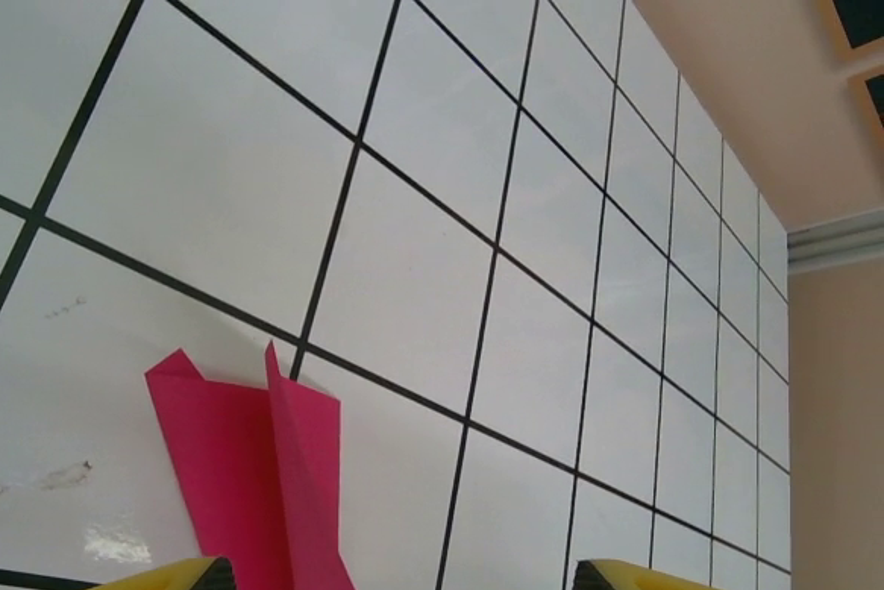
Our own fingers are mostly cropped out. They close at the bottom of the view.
Along the tool's pointing axis, how far past the tip is the paper at pixel <252, 451>? -> 11.1cm
Does the paper at pixel <252, 451> appear on the left or right relative to the tool tip? -> left
